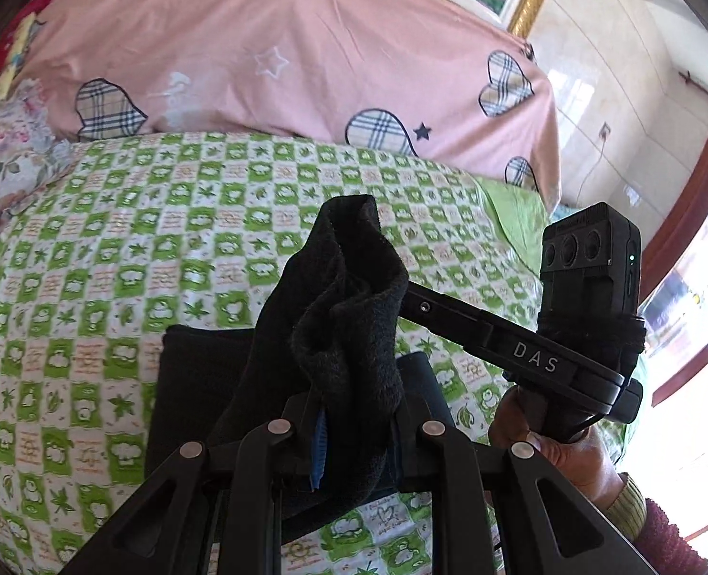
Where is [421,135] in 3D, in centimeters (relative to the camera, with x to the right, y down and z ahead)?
(15.0, -34.3, 58.5)

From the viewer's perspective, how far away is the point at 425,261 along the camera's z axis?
1.426 feet

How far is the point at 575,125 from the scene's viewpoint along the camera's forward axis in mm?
865

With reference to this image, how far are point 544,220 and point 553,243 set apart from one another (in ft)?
2.22

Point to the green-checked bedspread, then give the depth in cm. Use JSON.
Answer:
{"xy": [123, 261], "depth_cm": 26.4}

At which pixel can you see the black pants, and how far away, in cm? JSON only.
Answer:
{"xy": [344, 319], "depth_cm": 8.7}

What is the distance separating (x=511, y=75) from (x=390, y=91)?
0.37 meters

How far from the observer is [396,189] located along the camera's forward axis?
523mm

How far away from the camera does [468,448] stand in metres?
0.07

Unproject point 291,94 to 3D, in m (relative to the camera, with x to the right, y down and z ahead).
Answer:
(-0.110, -0.343, 0.431)

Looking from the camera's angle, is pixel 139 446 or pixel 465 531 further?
pixel 139 446

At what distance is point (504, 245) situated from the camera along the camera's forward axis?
54.5 cm

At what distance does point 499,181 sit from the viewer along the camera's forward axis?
27.61 inches

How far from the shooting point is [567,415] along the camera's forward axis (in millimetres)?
112

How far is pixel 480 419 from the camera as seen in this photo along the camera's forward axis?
270 mm

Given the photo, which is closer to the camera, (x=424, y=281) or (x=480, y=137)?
(x=424, y=281)

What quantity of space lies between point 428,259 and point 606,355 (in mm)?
353

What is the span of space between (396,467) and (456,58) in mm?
728
